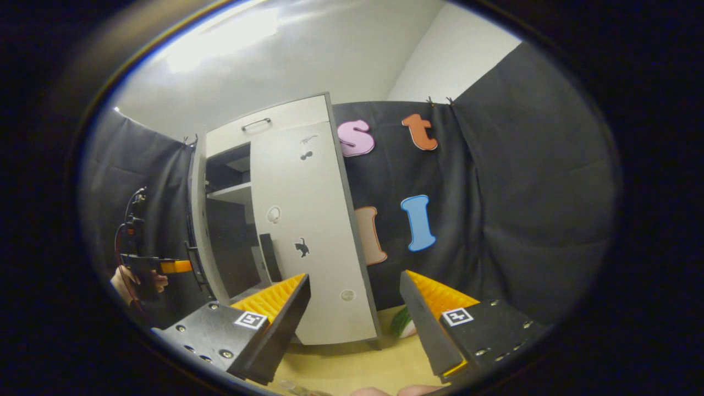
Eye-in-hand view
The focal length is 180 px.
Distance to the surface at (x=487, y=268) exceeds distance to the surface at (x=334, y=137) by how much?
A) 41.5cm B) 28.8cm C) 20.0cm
B
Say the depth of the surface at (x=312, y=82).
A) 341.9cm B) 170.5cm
B
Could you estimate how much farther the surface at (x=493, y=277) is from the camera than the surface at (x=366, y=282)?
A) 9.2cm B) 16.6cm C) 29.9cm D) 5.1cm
C
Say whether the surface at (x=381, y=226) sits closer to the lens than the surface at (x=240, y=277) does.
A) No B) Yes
A
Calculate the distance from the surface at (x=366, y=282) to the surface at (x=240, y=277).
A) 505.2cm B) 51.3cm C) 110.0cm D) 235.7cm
B
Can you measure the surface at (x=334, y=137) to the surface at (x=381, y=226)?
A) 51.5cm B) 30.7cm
A
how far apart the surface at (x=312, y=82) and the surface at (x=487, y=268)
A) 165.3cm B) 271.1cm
B
